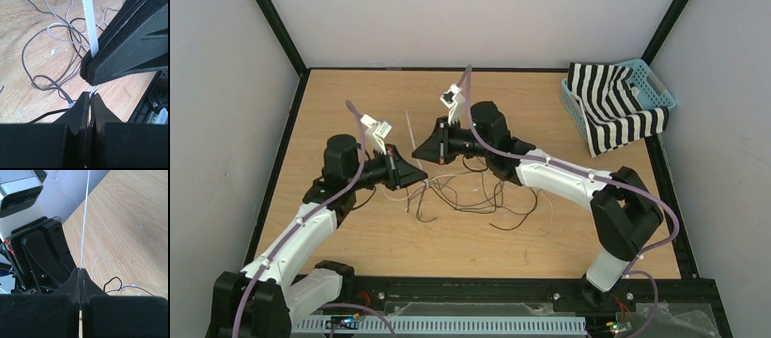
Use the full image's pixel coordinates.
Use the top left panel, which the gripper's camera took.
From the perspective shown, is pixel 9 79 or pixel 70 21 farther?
pixel 70 21

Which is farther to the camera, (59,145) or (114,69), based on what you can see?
(114,69)

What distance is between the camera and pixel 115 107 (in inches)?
16.86

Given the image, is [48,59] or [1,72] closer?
[1,72]

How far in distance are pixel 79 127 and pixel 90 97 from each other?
57mm

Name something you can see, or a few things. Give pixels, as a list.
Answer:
- strap (87, 10)

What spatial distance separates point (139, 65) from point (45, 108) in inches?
9.29

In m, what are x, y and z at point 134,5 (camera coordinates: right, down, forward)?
(0.026, -0.040, 0.086)

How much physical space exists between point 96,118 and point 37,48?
0.871ft

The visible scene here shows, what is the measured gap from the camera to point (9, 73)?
0.283m

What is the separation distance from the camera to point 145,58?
0.106 meters

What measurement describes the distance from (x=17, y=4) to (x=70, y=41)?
12.3 centimetres

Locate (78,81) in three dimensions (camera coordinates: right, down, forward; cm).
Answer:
(-1.1, -0.4, 37.0)

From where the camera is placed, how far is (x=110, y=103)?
1.377 feet

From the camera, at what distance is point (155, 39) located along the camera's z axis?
0.094 m

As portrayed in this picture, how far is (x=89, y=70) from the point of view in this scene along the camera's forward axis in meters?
0.091

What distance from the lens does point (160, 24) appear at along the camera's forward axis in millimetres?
94

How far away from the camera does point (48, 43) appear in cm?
34.0
